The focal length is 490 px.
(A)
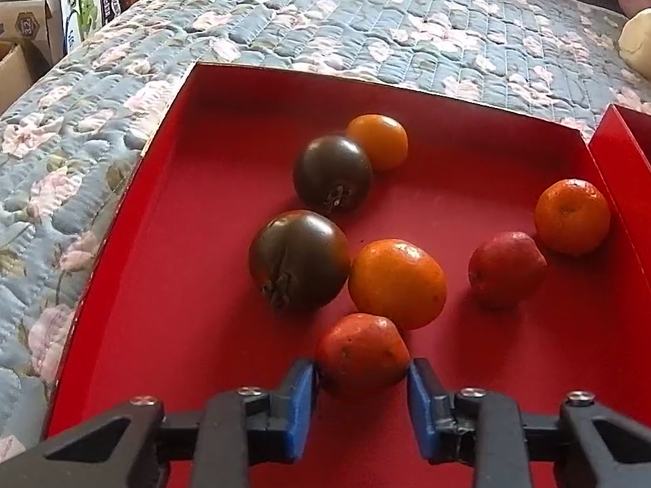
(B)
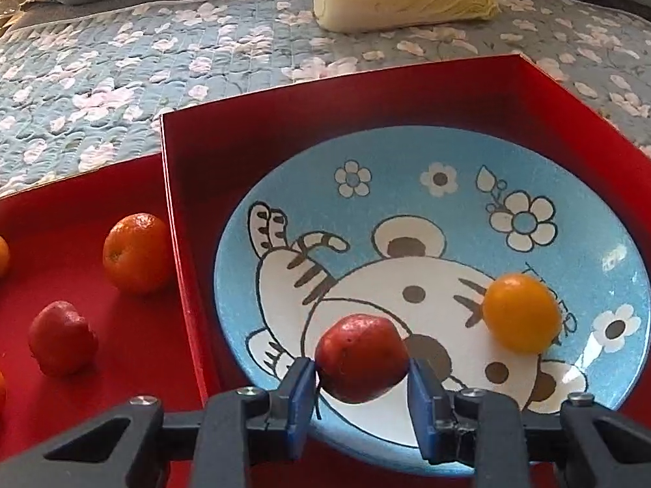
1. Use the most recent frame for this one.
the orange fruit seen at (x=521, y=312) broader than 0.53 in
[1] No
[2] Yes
2
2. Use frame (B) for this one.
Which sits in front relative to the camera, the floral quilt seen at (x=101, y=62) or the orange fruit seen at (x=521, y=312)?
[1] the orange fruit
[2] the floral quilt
1
